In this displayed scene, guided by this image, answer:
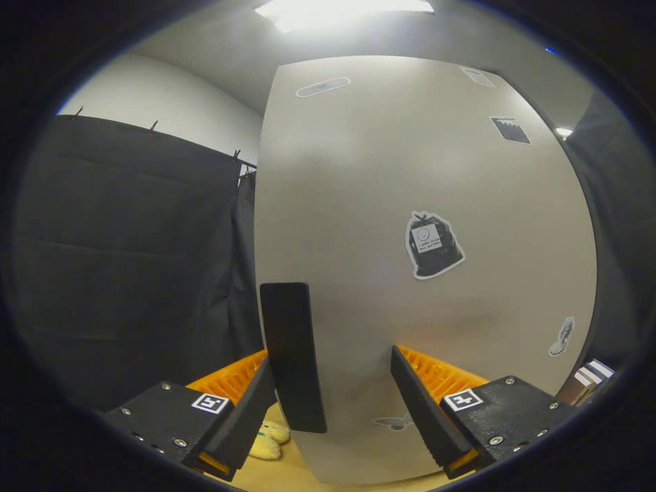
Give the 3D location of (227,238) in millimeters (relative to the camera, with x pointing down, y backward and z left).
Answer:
(-42, -974, 471)

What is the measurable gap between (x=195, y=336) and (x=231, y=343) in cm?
17.3

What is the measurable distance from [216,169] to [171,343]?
0.946m

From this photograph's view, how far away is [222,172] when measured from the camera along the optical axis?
1.031 metres

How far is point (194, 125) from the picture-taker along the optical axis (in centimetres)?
119.2

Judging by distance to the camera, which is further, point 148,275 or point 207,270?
point 207,270

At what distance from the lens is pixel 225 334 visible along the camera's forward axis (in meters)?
0.826

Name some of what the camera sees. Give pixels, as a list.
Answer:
- grey cabinet door [417, 178]
- wooden tabletop [280, 478]
- black upright handle [292, 355]
- ceiling light [342, 10]
- black curtain [130, 260]

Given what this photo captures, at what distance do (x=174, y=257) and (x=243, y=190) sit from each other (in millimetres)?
530

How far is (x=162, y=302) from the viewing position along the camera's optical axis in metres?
0.643

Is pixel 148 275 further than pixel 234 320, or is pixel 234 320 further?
pixel 234 320

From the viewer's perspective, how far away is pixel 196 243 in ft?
2.731

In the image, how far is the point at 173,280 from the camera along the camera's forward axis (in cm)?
70.9

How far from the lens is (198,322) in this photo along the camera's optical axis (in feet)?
2.453

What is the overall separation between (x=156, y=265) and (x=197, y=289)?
0.704 feet

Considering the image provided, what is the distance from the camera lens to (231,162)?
3.609 feet

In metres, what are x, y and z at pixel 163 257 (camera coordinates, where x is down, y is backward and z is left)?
(0.041, -0.688, 0.630)
